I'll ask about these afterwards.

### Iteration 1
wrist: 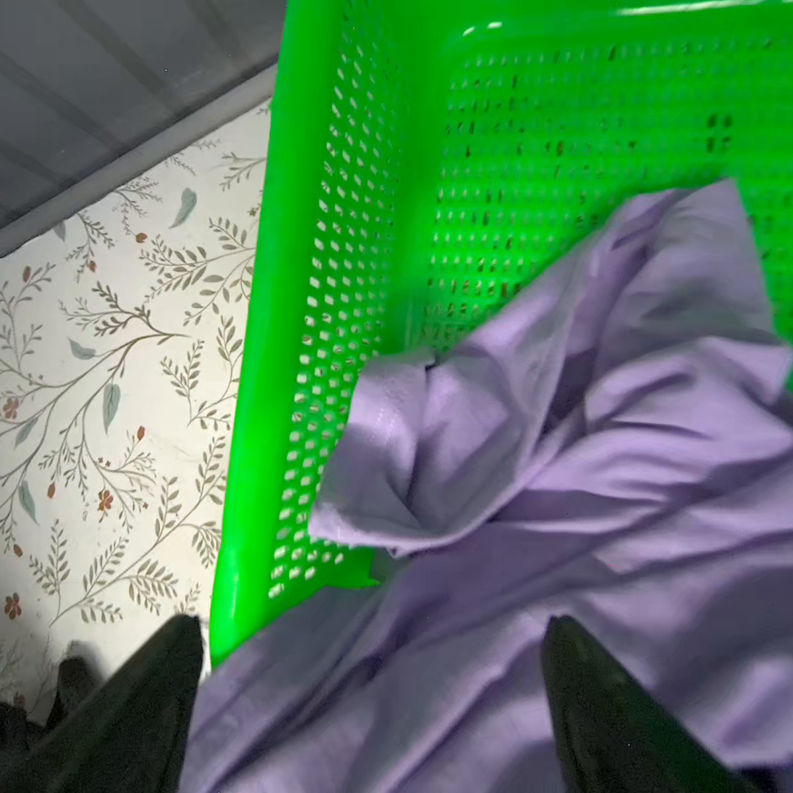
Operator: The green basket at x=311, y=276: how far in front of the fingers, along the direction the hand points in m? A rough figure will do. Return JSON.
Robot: {"answer_m": 0.12}
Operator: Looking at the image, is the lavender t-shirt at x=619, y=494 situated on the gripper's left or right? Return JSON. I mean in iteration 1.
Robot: {"answer": "right"}
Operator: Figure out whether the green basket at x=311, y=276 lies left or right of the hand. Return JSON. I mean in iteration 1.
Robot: {"answer": "left"}

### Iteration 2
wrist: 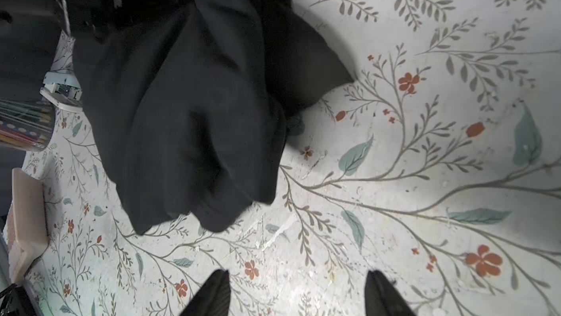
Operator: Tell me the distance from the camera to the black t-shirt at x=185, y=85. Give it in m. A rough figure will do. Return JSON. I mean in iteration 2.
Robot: {"answer_m": 0.20}
